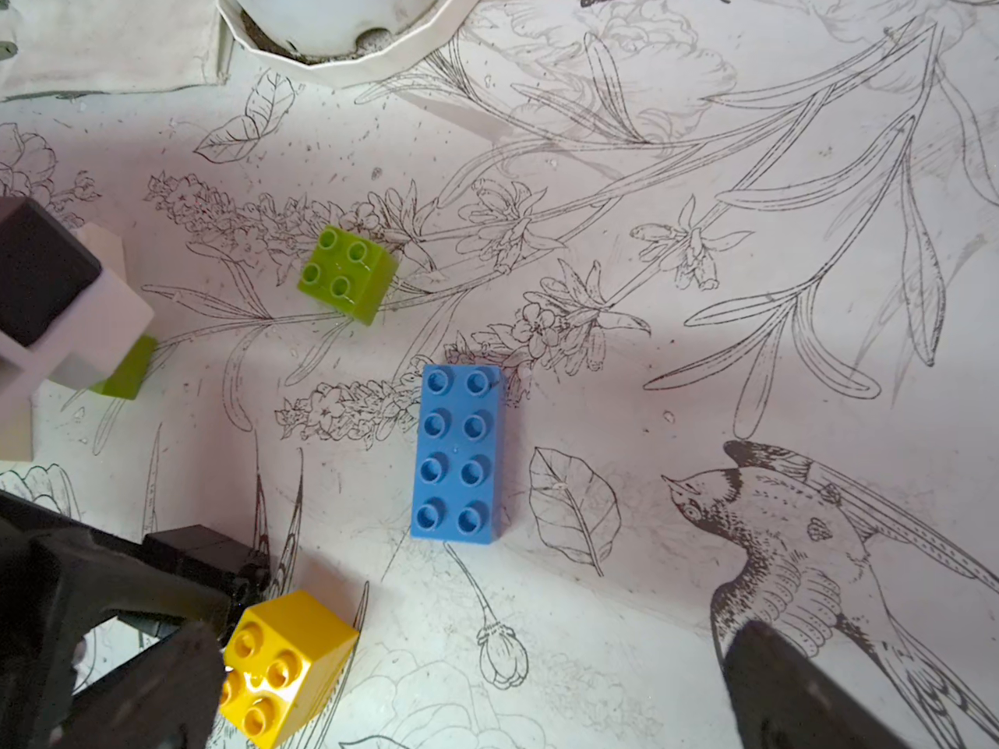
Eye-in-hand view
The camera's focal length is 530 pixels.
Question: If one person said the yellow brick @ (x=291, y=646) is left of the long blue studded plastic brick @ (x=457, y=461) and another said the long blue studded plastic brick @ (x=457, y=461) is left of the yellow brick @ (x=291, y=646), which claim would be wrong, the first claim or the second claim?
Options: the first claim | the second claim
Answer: the second claim

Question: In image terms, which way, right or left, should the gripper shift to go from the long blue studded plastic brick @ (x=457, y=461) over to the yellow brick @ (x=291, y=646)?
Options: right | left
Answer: left

